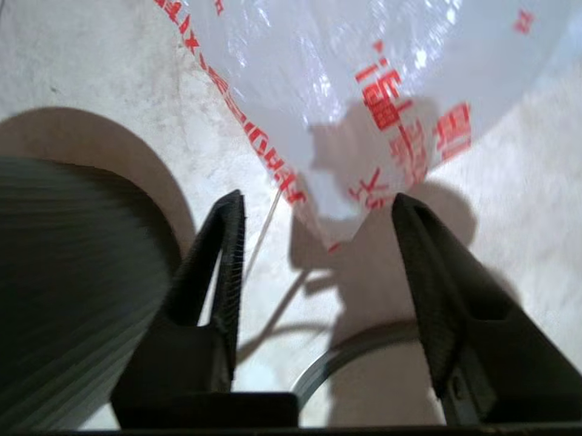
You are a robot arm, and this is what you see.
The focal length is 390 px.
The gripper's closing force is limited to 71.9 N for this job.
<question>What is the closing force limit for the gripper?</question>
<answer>The closing force limit is 71.9 N.</answer>
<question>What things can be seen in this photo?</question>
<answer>There is a clear plastic bag with red markings, a dark rounded object, a curved strip, two black gripper fingers and a pale surface.</answer>
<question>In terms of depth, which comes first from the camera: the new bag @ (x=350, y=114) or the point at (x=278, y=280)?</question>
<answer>the new bag @ (x=350, y=114)</answer>
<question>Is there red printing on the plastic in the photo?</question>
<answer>Yes, the plastic has red printing on it.</answer>
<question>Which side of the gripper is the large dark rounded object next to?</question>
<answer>The large dark rounded object is next to the left gripper finger.</answer>
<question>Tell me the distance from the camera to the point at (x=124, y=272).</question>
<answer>around 25.2 centimeters</answer>
